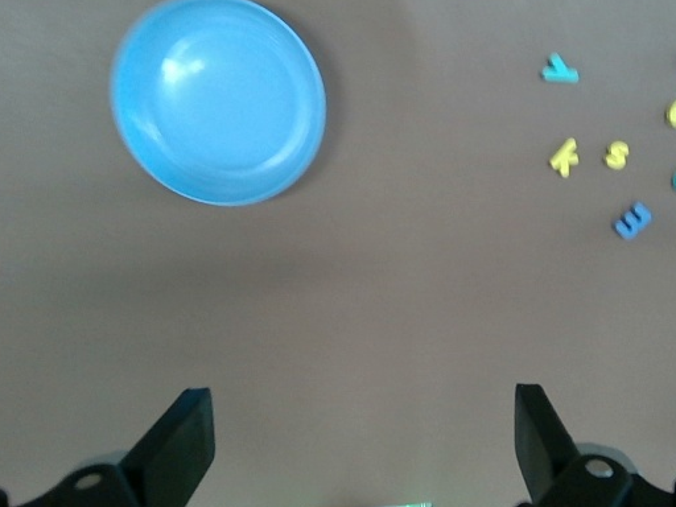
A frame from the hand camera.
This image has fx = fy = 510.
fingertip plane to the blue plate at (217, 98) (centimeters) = 34.9
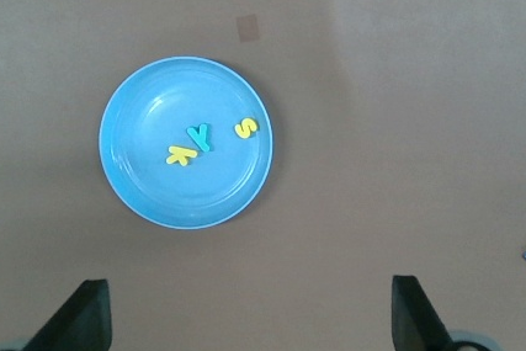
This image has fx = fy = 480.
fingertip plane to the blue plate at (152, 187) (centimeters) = 39.6
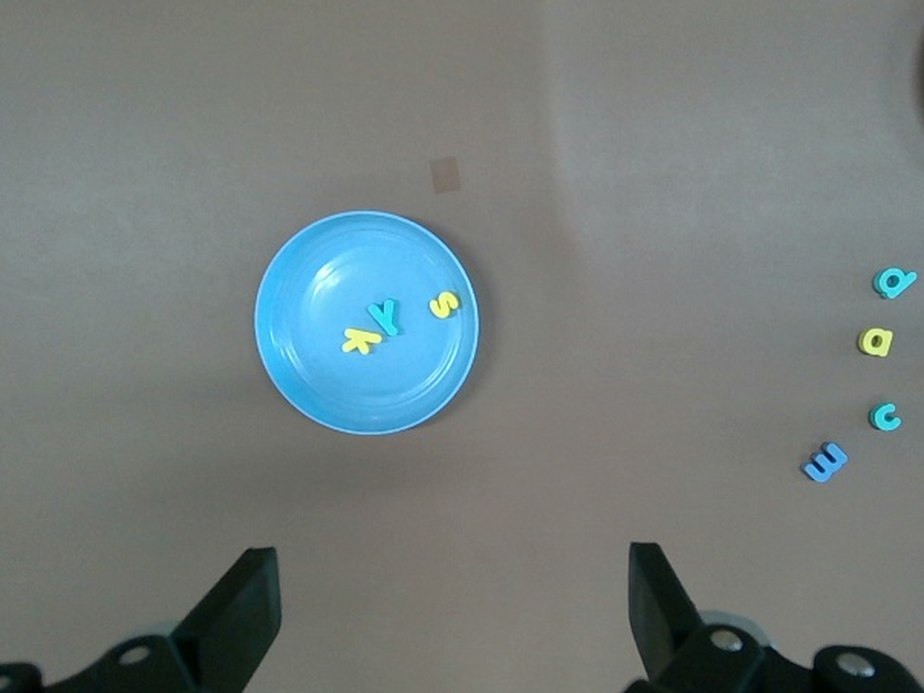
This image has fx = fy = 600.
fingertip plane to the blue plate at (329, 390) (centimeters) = 38.2
